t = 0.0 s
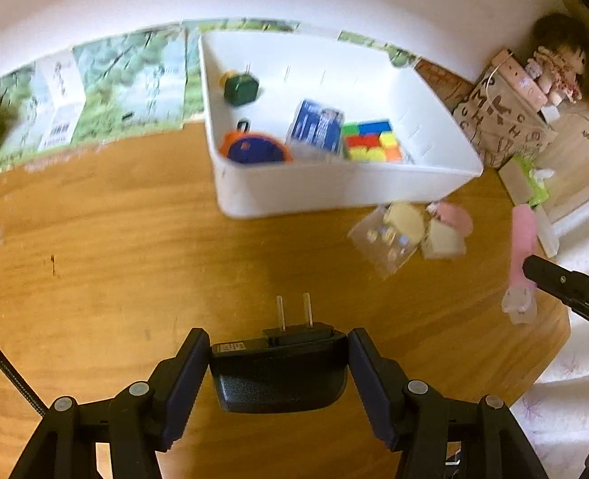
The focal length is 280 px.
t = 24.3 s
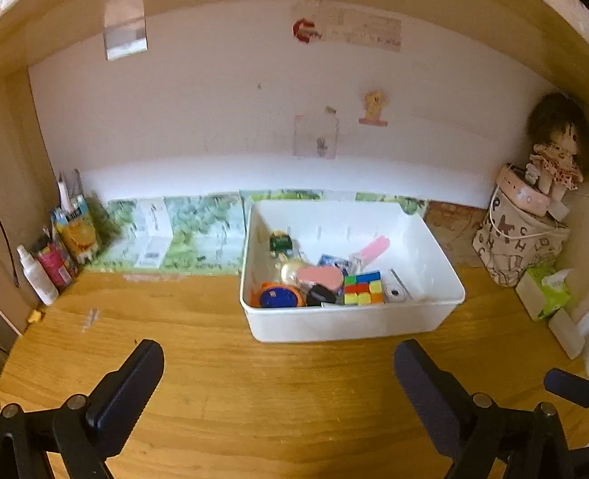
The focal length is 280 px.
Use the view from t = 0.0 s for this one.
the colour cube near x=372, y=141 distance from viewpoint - 10.4 in.
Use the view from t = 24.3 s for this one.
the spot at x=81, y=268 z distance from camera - 17.9 in.
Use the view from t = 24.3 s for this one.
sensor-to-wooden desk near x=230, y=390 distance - 11.9 in.
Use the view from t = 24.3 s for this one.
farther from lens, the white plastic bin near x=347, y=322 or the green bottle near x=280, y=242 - The green bottle.
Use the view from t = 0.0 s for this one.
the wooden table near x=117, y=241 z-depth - 8.6 in.
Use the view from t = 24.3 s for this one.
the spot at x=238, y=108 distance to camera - 15.7 in.
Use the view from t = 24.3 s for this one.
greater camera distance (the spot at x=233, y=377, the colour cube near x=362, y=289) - The colour cube near x=362, y=289.
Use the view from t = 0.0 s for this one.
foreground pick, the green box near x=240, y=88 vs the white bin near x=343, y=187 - The white bin.
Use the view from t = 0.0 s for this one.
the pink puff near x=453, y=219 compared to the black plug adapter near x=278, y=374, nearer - The black plug adapter.
